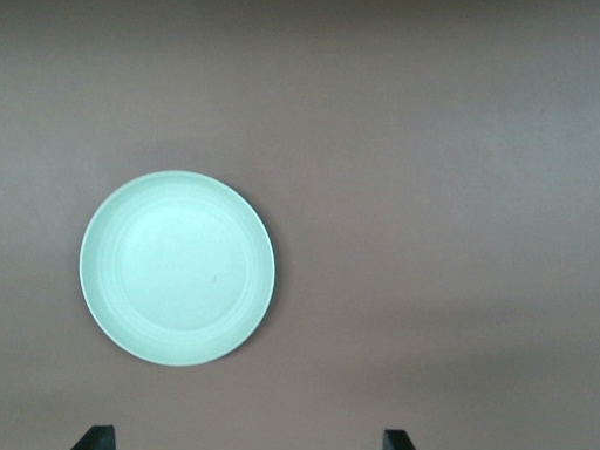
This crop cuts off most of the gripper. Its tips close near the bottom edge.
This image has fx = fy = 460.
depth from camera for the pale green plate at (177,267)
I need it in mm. Roughly 545mm from the viewpoint.
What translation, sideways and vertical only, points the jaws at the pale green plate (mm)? 112mm left and 21mm up, then it's aligned.
